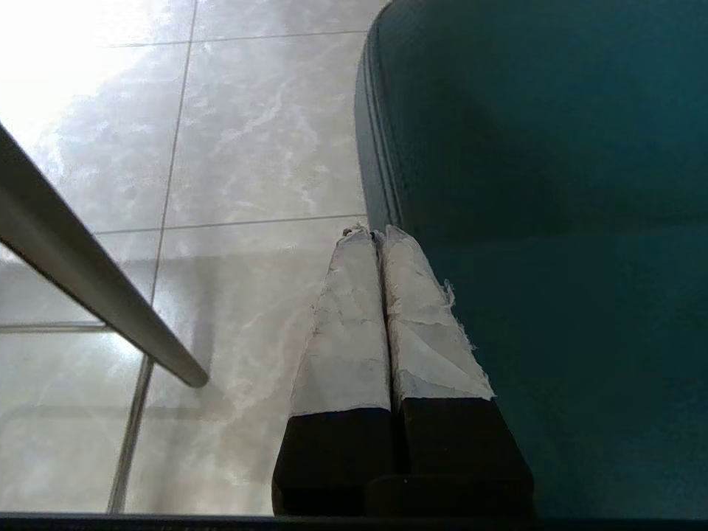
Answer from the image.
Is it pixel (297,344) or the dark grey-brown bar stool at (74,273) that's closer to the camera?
the dark grey-brown bar stool at (74,273)
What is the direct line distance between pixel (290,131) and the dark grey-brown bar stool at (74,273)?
~74.0 cm
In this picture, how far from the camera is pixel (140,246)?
~88.5 cm
